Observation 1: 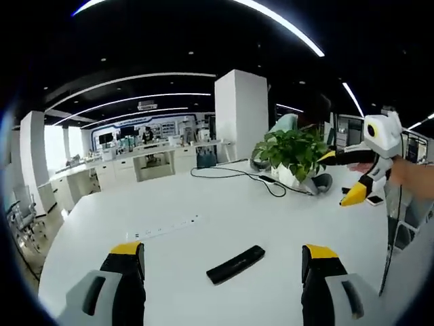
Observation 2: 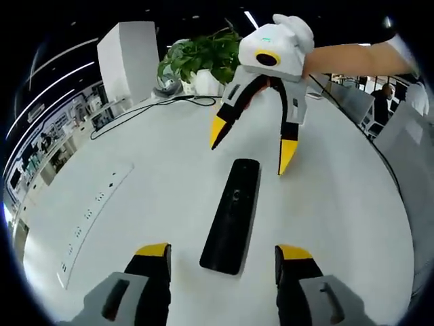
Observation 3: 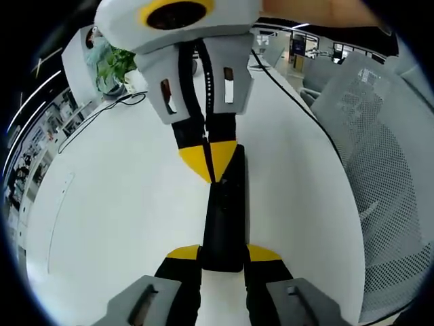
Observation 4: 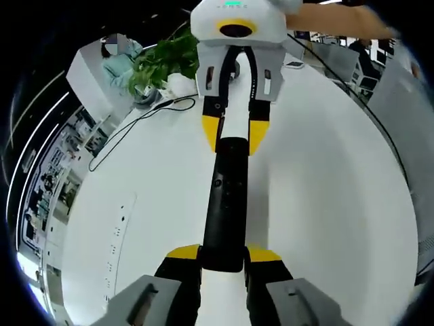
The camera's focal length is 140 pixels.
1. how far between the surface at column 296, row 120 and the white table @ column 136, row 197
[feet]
1.3 ft
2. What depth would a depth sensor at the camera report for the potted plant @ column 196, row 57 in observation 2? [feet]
1.2 ft
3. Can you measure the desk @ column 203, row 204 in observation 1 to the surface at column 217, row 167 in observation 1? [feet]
1.8 ft
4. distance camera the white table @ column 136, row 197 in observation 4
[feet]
0.9 ft
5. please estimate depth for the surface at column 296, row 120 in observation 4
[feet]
0.9 ft
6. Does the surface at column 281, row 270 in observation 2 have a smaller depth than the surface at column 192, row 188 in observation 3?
Yes
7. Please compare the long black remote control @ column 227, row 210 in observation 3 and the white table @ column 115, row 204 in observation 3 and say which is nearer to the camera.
The long black remote control
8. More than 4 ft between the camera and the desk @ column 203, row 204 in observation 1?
No
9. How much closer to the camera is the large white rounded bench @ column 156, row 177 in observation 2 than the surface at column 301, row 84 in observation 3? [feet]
3.0 ft
